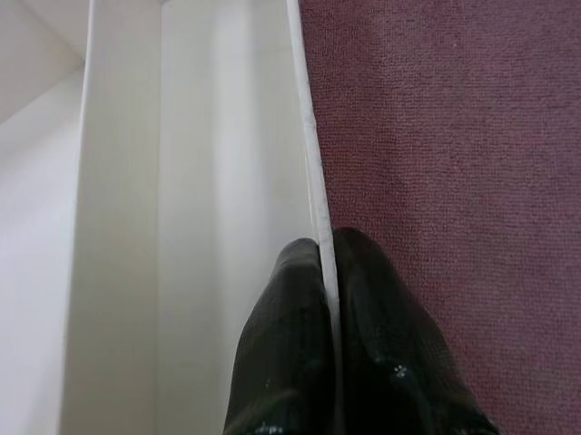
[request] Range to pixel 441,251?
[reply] 0.115 meters
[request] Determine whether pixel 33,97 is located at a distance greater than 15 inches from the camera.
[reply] nope
